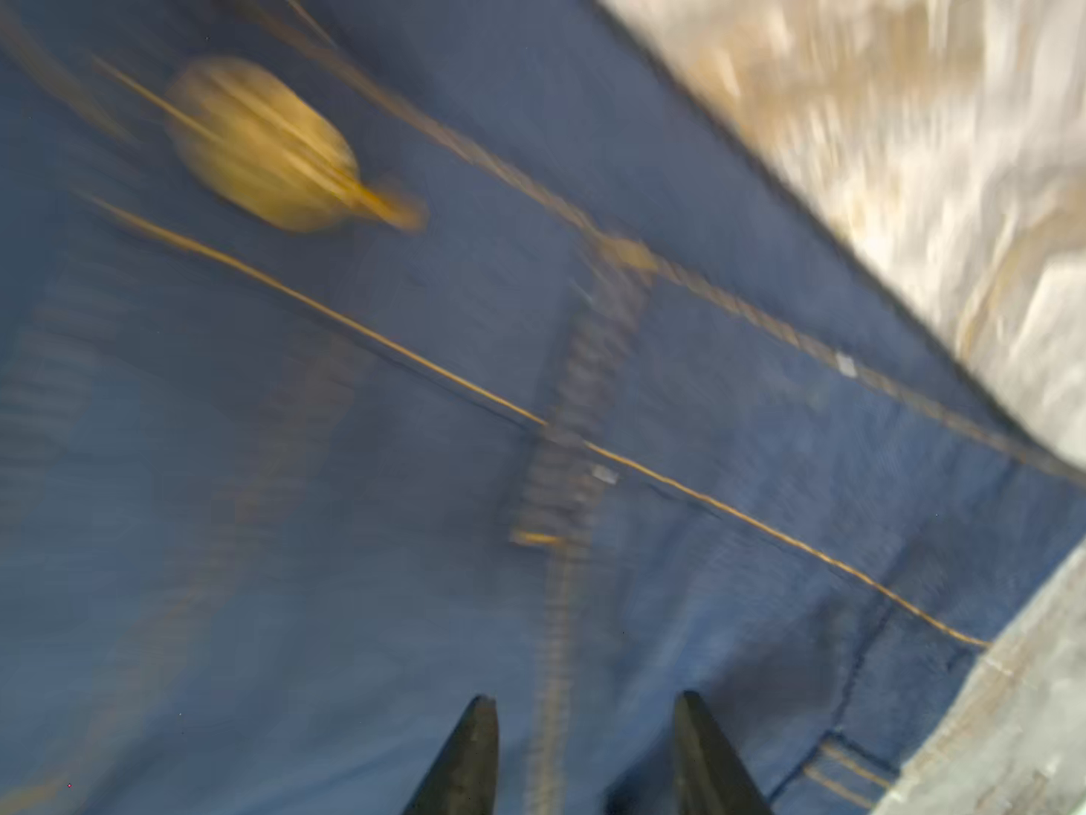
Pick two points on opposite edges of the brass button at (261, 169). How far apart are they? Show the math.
Real span ≈ 2.4 cm
Edges: (234, 203), (313, 108)
Span in pixels = √((313 − 234)² + (203 − 108)²) = 124 px
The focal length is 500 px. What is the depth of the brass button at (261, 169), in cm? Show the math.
Distance = focal length × real span ÷ span in pixels = 500 × 2.4 ÷ 124 = 9.7 cm
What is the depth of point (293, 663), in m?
0.121
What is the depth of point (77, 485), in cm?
10.7
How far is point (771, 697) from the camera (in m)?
0.131
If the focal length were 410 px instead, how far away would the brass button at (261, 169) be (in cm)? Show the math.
Distance = focal length × real span ÷ span in pixels = 410 × 2.4 ÷ 124 = 7.9 cm
